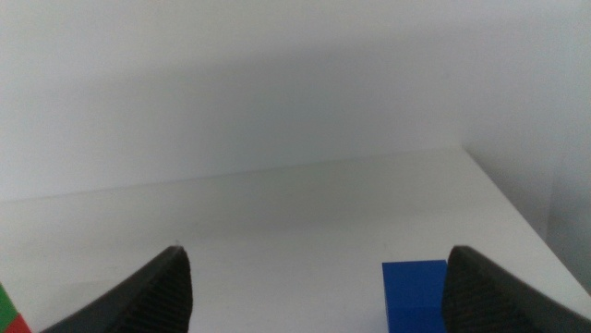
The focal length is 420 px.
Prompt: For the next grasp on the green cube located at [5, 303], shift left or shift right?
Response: left

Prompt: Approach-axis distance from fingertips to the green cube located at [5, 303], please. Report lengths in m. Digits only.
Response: 0.174

